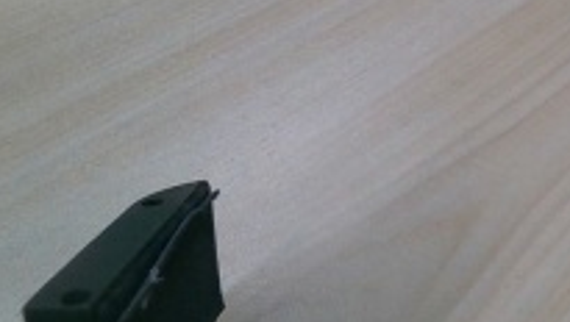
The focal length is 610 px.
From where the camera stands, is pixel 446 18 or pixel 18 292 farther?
pixel 446 18

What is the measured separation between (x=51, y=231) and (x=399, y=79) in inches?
3.49

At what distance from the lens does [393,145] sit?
0.485 feet

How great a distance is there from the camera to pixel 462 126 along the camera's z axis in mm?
152

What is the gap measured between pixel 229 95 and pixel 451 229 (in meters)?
0.062

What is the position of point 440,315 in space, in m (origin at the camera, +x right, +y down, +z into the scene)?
(0.035, 0.035, 0.130)

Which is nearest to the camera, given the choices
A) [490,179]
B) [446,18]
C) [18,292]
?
[18,292]

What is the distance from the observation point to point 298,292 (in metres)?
0.130

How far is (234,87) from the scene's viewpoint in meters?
0.150

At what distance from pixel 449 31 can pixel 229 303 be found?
9.5 centimetres

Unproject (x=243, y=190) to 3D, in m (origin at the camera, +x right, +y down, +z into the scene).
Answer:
(-0.009, 0.007, 0.139)

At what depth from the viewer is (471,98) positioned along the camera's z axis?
157mm

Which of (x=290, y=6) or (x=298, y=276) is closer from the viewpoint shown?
(x=298, y=276)

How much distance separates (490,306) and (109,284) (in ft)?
0.304

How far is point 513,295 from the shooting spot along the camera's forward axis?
0.439ft

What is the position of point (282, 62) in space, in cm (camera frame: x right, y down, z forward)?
(0.0, -2.5, 15.5)

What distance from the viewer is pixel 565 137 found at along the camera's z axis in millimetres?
155

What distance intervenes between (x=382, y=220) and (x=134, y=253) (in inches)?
2.93

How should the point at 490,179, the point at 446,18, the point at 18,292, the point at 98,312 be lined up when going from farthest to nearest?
the point at 446,18
the point at 490,179
the point at 18,292
the point at 98,312

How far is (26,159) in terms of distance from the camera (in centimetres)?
13.7

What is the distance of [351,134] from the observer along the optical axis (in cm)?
14.8

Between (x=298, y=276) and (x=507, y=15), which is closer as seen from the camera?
(x=298, y=276)

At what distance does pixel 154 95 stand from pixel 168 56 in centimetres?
1.1
